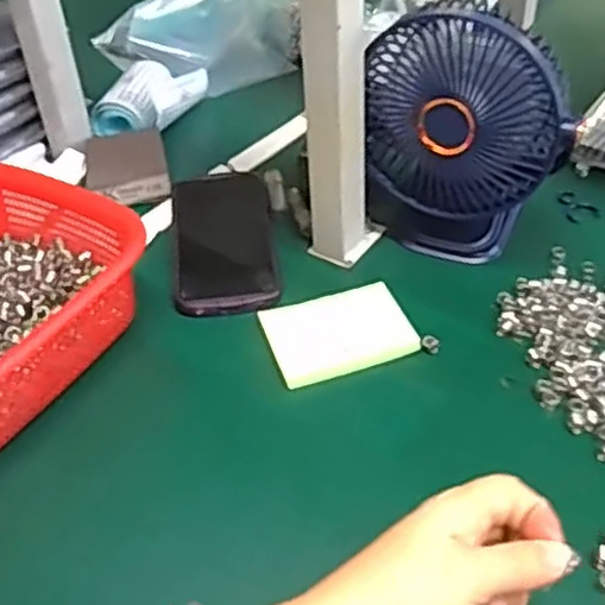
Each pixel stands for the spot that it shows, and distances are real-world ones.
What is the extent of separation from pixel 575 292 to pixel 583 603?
23.5 centimetres

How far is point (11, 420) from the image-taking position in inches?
18.61

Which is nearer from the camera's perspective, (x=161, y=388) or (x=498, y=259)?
(x=161, y=388)

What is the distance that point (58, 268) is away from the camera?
1.857 ft

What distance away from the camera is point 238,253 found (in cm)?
60.2

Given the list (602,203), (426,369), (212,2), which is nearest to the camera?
(426,369)

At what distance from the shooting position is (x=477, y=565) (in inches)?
11.76

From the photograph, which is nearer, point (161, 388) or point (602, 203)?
point (161, 388)

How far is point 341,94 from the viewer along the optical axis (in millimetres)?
512

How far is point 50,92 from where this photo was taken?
69.7 cm

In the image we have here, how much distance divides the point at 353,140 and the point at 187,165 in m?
0.371

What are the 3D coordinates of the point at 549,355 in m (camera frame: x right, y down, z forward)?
(0.165, 0.036, 0.514)

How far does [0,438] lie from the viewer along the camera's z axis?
0.475 metres

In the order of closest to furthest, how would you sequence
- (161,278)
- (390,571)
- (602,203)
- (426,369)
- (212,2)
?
(390,571) → (426,369) → (161,278) → (602,203) → (212,2)

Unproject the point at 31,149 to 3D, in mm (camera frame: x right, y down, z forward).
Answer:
(-254, -144, 735)

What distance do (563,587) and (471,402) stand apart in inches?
5.47

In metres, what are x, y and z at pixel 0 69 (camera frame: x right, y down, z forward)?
(-0.262, -0.202, 0.682)

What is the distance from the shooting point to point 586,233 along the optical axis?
622mm

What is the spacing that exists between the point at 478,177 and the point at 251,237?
0.183 m

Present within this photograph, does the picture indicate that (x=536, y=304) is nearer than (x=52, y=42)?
Yes

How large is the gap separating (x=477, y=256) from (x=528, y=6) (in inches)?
11.49

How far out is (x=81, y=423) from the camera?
1.662ft

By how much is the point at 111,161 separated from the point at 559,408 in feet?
1.483
